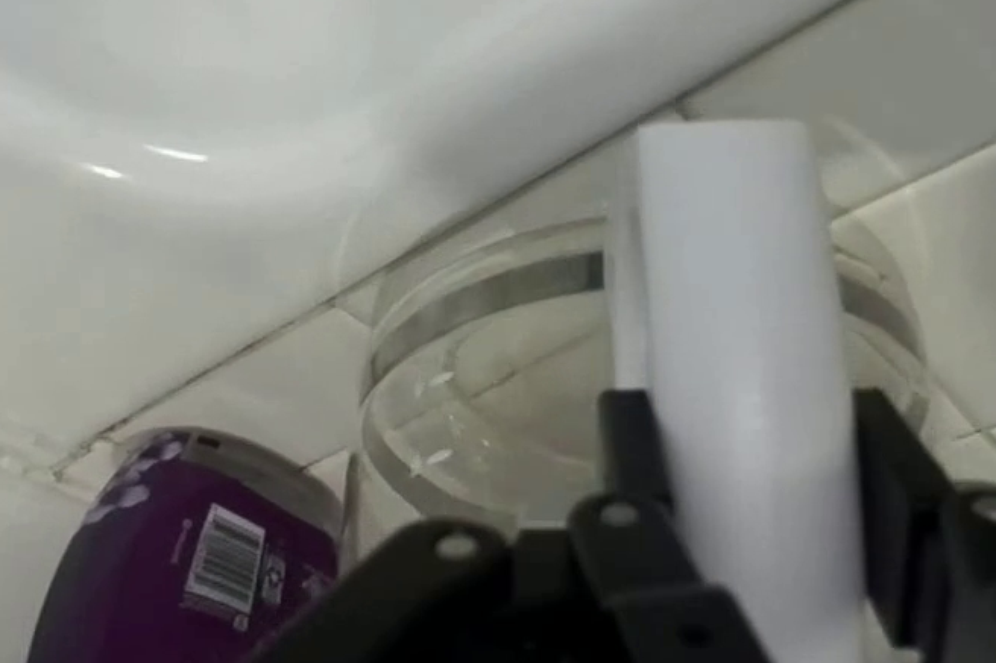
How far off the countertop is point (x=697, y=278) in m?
0.077
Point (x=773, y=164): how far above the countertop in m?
0.059
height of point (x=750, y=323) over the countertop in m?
0.085
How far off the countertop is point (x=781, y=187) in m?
0.063
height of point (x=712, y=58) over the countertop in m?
0.000
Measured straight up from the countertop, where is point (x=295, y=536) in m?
0.022
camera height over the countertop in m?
0.189
